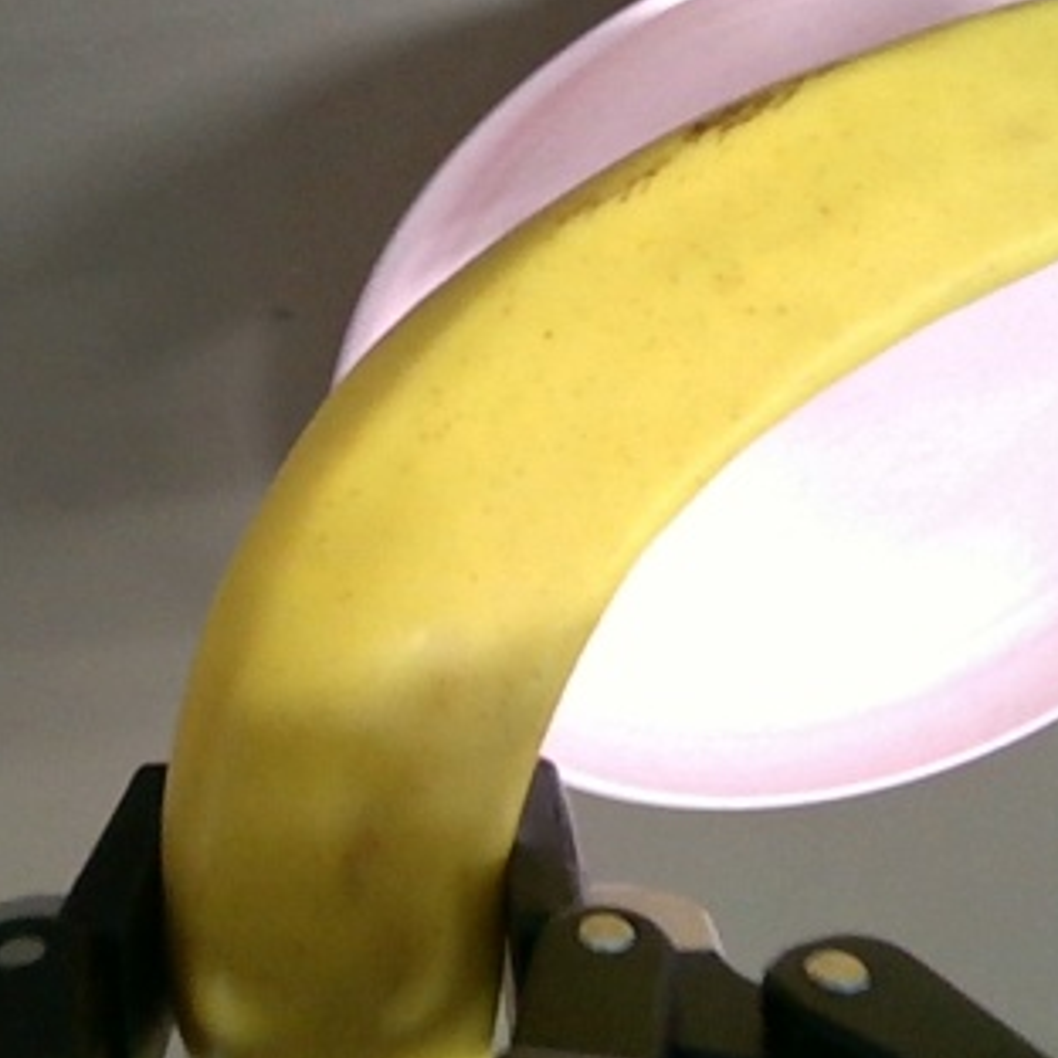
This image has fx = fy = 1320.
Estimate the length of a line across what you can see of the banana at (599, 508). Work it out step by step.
True span ~ 14.0 cm
Edges: (191, 1044), (977, 14)
Span in pixels = sqrt((977 - 191)**2 + (1044 - 14)**2) = 1296 px
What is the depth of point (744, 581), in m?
0.28
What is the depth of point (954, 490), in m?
0.28
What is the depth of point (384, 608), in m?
0.12
